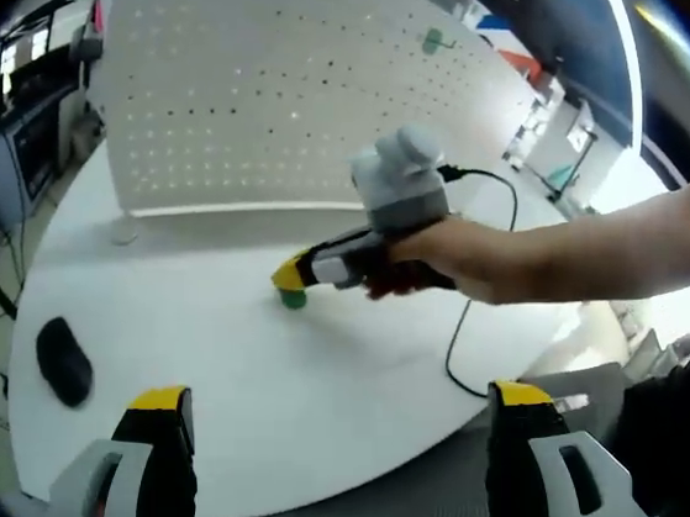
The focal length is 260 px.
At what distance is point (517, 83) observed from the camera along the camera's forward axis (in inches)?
13.50

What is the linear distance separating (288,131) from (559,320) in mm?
692

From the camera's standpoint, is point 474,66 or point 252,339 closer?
point 252,339

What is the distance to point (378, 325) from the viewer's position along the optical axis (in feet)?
1.021

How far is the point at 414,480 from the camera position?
18.8 cm

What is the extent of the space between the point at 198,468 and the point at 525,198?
59.98 inches

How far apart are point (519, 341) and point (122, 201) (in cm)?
66.5

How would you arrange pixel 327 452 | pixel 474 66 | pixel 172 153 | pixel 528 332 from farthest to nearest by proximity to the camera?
1. pixel 528 332
2. pixel 474 66
3. pixel 172 153
4. pixel 327 452

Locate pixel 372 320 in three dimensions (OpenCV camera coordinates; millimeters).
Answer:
(33, 75, 314)

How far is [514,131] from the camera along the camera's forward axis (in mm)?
449

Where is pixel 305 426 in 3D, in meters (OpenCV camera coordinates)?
(-0.036, 0.155, 0.206)

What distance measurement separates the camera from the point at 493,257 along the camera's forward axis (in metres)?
0.163

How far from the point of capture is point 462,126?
1.299 feet

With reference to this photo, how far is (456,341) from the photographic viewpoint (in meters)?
0.332

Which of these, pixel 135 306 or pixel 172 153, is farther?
pixel 172 153

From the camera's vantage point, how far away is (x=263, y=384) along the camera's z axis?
221 mm

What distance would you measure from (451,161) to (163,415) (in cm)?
53.9

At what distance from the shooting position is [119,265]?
0.237m

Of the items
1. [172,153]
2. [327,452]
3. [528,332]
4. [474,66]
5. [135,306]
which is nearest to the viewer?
[327,452]

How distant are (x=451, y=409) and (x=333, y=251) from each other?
23.2 cm

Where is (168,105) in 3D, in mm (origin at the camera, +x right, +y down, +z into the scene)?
(-196, -175, 209)

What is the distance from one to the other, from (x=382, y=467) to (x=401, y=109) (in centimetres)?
44.5

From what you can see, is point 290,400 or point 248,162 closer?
point 290,400
